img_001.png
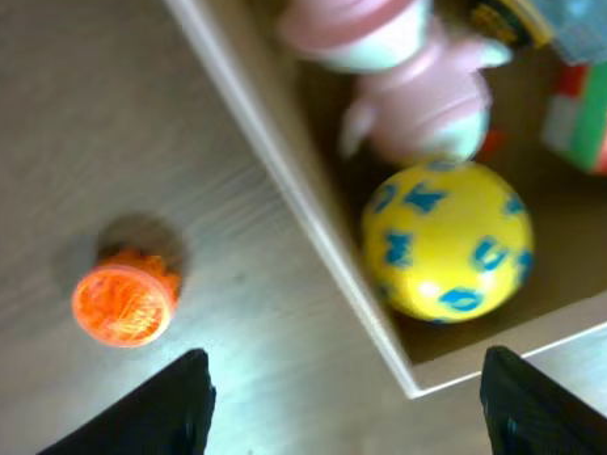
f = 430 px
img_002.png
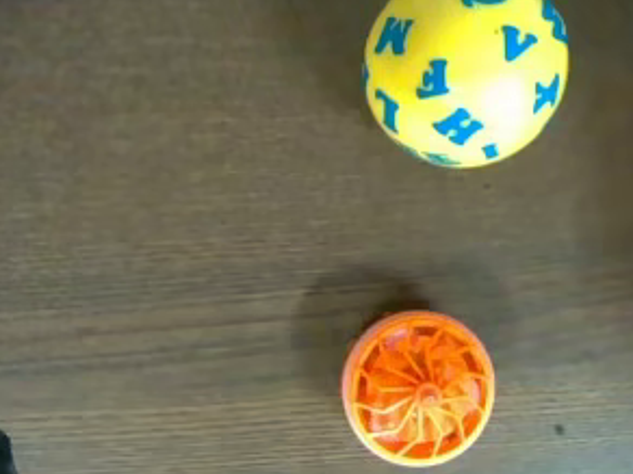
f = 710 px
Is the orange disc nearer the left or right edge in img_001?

Left

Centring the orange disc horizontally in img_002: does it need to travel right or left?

Left

